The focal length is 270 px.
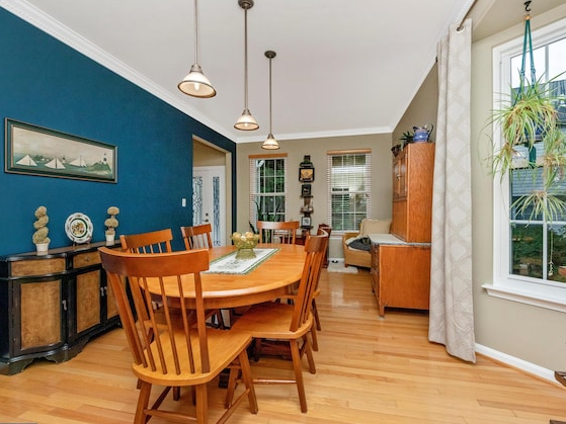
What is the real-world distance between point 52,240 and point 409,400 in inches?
113

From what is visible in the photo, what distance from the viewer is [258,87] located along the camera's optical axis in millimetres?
3435

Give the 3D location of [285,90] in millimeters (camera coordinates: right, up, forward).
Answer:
(25, 1596, 3537)

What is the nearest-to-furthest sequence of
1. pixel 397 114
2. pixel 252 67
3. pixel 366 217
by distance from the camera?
pixel 252 67 → pixel 397 114 → pixel 366 217

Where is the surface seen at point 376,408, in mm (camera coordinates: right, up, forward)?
(529, -1114, 1573)

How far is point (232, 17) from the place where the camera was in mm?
2167

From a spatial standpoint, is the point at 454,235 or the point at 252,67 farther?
the point at 252,67

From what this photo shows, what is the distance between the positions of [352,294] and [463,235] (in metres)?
1.78

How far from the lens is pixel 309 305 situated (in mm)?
1646

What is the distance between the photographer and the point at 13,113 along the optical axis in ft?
6.56

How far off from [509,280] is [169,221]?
370 centimetres

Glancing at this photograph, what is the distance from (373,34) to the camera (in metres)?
2.39

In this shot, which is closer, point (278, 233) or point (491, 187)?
point (491, 187)

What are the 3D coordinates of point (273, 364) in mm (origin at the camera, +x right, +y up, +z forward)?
(-67, -1114, 2014)

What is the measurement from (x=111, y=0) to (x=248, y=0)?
1.03m

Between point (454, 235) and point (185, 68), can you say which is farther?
point (185, 68)

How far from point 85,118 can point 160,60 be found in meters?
0.96

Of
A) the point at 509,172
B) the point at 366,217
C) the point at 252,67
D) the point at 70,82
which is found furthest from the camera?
the point at 366,217

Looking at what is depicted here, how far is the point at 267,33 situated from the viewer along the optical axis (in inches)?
93.5

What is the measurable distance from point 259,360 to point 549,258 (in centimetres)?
215

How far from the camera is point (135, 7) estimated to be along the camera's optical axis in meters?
2.07

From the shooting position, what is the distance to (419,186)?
2.77m

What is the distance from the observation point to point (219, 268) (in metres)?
1.73
